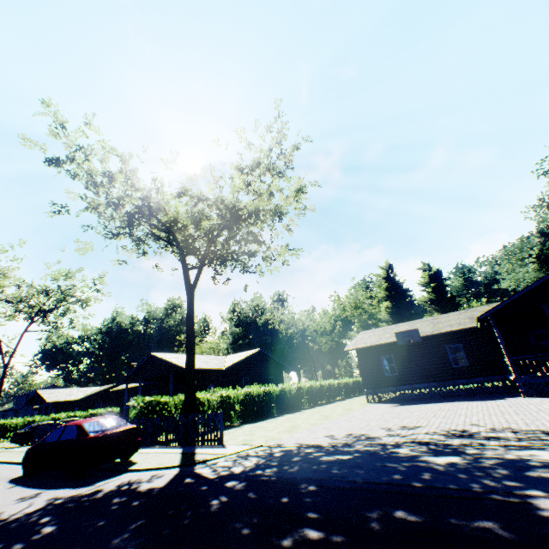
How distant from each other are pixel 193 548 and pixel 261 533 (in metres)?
0.91

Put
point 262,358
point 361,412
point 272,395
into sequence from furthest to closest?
point 262,358, point 272,395, point 361,412

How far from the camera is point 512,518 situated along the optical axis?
11.2ft

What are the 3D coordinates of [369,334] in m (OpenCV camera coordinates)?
(9.54, 6.00, 27.64)

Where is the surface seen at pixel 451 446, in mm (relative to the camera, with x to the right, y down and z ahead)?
(4545, 4413, 7043)

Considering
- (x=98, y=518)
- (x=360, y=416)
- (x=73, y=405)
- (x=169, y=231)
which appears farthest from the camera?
(x=73, y=405)

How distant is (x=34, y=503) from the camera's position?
6.57m

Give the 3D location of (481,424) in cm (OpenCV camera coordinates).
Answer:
(705, 509, 934)

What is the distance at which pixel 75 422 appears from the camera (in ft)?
32.3

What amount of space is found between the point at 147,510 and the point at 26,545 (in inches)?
68.8

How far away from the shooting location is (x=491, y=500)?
3.92m

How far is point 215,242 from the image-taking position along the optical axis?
19.3 metres

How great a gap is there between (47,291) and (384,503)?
4432 cm

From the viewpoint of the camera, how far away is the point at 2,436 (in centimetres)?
3466

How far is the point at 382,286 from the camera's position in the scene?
58.9 meters

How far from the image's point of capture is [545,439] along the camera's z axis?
21.8ft

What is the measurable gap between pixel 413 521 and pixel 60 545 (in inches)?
205

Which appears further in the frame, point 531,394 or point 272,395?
point 272,395

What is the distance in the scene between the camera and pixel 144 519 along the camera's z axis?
188 inches

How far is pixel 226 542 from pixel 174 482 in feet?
12.9

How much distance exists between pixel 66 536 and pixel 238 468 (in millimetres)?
3826

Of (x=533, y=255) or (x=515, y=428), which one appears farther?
(x=533, y=255)

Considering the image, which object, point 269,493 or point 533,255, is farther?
point 533,255
